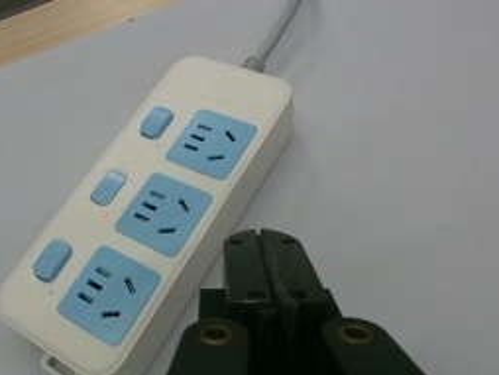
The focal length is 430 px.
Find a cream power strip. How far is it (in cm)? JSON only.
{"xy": [152, 226], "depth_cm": 18.7}
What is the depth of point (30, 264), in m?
0.189
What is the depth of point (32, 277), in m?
0.186
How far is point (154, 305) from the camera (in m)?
0.170
